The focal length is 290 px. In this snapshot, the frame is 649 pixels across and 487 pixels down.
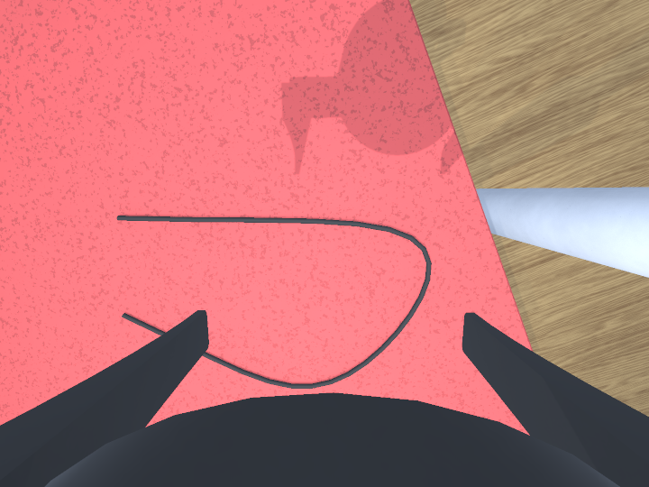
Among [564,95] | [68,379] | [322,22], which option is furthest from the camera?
[564,95]

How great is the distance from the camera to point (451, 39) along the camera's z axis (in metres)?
1.02

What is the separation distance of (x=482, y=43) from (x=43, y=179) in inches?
50.25

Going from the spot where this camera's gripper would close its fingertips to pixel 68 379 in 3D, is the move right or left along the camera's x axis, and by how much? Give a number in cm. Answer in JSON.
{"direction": "left", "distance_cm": 28.4}

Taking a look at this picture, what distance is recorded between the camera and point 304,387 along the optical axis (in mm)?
303

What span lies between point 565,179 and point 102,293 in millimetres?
1407

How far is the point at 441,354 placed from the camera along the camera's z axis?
29.5 centimetres

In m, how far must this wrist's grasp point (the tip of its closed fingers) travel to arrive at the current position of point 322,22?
0.26

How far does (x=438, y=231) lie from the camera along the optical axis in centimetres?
27.3

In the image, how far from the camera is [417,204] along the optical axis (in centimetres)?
26.9

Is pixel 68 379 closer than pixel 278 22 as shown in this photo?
No

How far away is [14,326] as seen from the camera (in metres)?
0.31

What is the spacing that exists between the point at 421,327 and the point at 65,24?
427 mm

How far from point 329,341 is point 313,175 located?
6.55 inches

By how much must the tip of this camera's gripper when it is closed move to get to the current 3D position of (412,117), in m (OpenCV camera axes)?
(0.074, -0.144, 0.142)

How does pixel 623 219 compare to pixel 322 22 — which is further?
pixel 623 219

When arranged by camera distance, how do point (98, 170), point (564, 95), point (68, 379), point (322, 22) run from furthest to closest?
point (564, 95) → point (68, 379) → point (98, 170) → point (322, 22)

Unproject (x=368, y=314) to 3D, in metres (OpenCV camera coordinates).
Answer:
(0.044, 0.071, 0.291)

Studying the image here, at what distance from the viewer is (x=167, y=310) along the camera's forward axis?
0.30 metres

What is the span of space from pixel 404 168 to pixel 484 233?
0.10 meters

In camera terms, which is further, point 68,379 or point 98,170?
point 68,379

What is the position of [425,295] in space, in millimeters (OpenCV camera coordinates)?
(99, 51, 285)

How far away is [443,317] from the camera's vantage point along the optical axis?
0.29 metres

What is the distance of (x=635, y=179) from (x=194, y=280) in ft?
5.01

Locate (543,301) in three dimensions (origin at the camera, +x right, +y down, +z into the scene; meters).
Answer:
(0.886, 0.235, 1.175)

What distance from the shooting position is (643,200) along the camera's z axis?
276 mm
